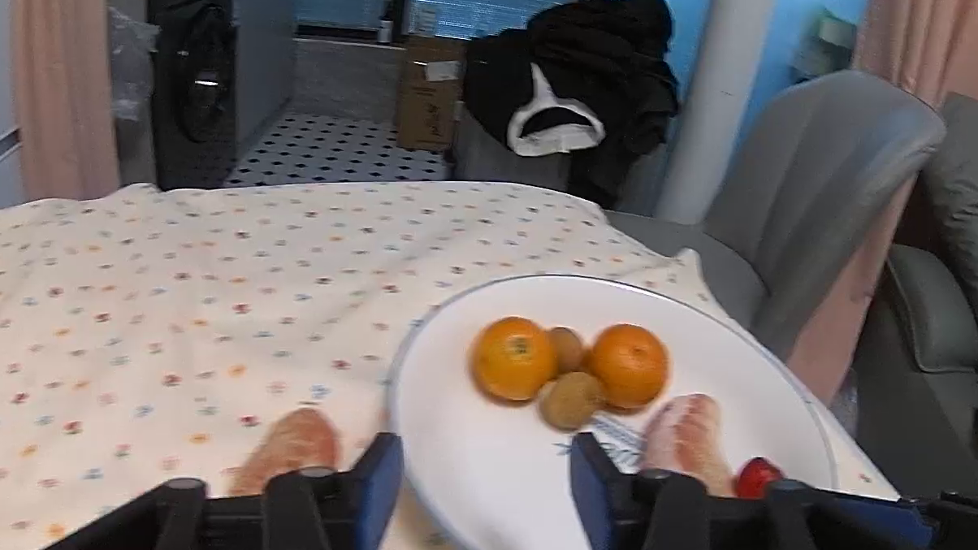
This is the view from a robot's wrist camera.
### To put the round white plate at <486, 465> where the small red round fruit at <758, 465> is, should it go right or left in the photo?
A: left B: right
B

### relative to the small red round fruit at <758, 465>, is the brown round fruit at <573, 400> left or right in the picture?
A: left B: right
A

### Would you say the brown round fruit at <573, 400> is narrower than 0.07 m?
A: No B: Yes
B

